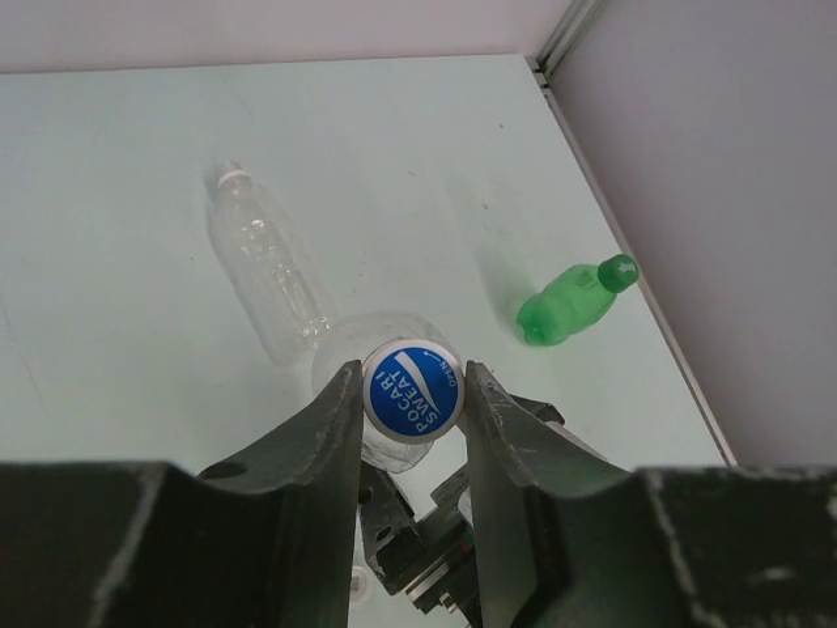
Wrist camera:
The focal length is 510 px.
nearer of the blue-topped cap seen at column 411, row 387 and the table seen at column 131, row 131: blue-topped cap
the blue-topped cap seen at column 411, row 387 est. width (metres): 0.023
